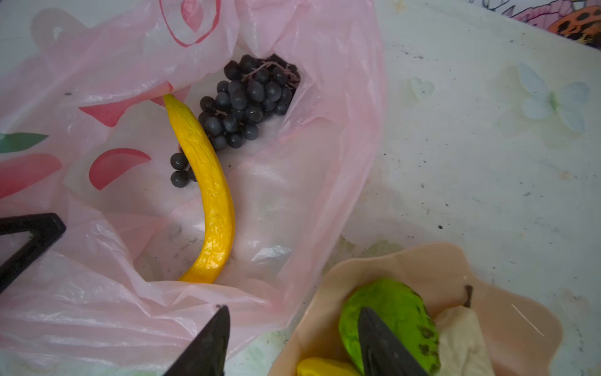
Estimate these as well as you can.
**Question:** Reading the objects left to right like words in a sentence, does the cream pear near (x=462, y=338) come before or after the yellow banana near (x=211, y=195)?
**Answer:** after

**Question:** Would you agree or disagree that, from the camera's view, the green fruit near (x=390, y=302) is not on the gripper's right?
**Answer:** disagree

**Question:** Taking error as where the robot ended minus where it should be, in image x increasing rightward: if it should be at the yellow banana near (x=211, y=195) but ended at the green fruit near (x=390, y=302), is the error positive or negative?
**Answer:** positive

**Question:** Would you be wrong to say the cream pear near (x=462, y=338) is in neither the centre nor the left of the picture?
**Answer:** no

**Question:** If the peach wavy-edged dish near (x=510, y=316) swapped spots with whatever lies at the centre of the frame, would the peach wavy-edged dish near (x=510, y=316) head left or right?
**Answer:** left

